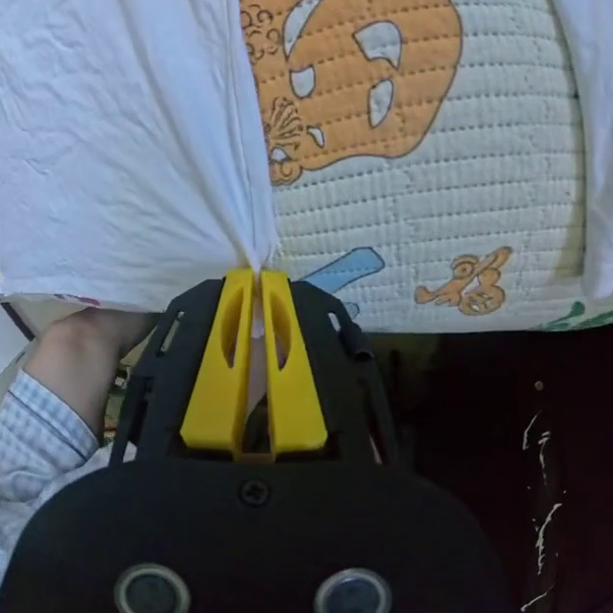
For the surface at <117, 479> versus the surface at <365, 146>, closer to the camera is the surface at <117, 479>.
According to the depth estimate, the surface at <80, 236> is 6.2 in from the camera.
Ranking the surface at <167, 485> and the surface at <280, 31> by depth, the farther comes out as the surface at <280, 31>.
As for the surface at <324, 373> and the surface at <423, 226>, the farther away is the surface at <423, 226>.
